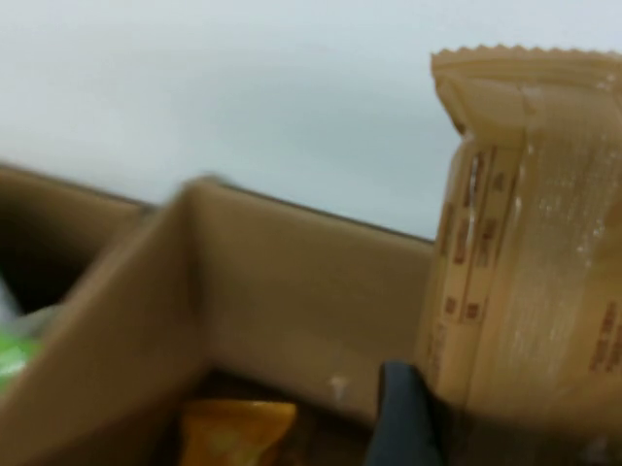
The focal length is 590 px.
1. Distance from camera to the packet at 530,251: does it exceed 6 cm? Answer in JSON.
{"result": true}
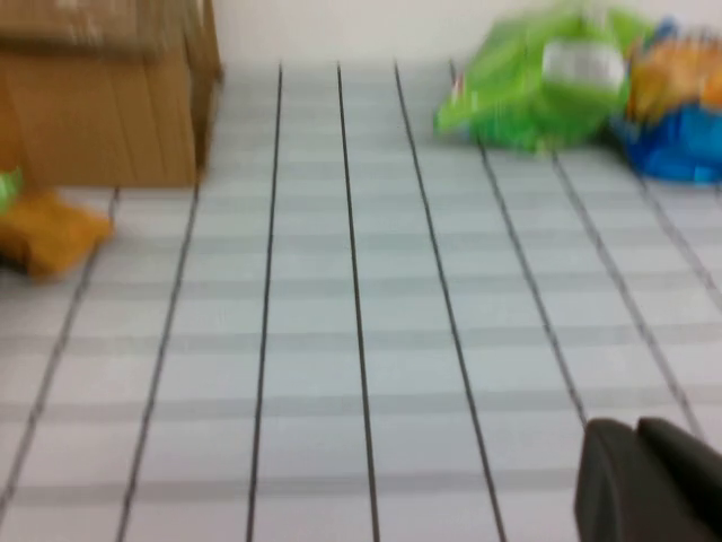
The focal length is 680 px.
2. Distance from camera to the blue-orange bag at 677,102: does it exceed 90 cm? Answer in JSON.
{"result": false}
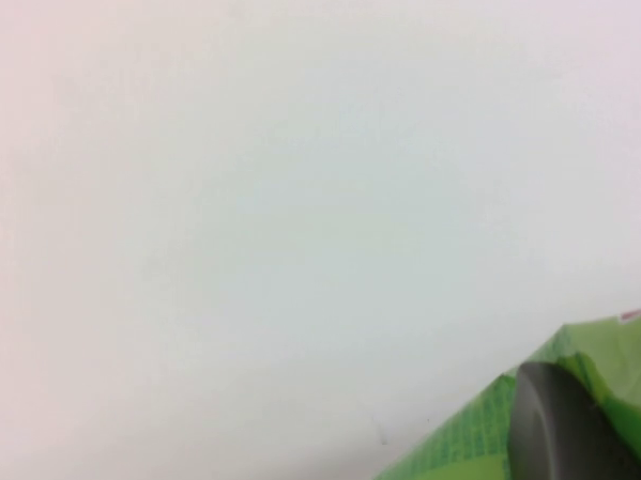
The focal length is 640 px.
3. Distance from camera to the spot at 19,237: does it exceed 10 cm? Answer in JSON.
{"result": true}
